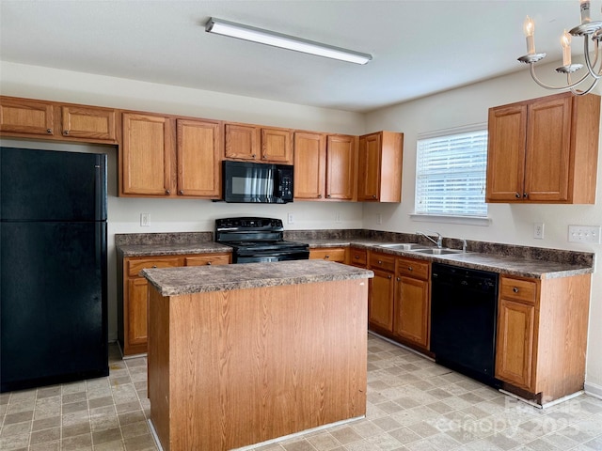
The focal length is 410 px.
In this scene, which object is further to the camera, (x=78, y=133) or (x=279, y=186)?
(x=279, y=186)

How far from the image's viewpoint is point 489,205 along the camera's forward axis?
12.1 ft

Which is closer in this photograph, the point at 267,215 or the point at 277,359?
the point at 277,359

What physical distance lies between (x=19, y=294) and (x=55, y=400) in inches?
30.2

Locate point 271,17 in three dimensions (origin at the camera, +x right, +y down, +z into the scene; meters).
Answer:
(-0.18, -1.29, 2.52)

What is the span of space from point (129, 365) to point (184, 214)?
5.13 feet

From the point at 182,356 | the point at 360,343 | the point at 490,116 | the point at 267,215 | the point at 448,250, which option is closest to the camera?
the point at 182,356

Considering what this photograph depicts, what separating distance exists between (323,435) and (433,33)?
8.62ft

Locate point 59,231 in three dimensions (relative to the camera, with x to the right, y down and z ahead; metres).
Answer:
(-1.72, 0.04, 2.91)

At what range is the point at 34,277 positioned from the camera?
2.86 m

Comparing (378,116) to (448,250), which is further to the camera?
(378,116)

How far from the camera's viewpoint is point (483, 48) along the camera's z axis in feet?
9.68

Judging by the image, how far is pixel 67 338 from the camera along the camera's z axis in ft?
9.73

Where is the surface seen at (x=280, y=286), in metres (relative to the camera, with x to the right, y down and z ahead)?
(-0.11, 0.33, 2.24)

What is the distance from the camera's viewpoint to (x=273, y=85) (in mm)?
4066

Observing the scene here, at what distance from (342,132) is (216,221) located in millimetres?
2022

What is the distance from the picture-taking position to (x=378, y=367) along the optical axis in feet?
11.2

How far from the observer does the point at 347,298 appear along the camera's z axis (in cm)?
247

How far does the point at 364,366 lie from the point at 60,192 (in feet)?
7.92

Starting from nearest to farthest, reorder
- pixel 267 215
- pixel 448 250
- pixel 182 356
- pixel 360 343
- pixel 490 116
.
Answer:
pixel 182 356 < pixel 360 343 < pixel 490 116 < pixel 448 250 < pixel 267 215

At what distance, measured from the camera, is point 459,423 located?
254cm

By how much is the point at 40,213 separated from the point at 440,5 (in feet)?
9.56

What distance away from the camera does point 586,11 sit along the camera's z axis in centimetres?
145
